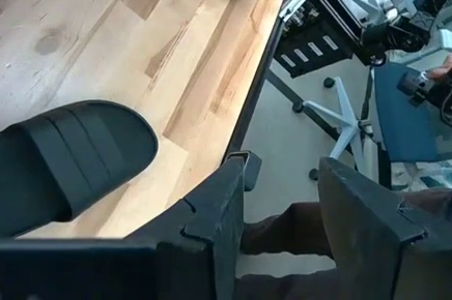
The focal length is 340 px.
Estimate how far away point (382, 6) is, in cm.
267.2
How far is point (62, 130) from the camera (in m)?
0.29
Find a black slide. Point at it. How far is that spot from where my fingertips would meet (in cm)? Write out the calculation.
Where the fingertips would meet: at (288, 175), depth ≈ 11.0 cm
Black slide: at (21, 181), depth ≈ 27.6 cm
Ahead = object depth - fingertip depth = 27.6 - 11.0 = 16.6 cm
Right of the fingertips ≈ -20.6 cm
Down from the fingertips ≈ 3.5 cm
Distance = √(ahead² + right² + down²) = √(16.6² + (-20.6)² + 3.5²) = 26.7 cm
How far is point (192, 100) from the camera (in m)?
0.45
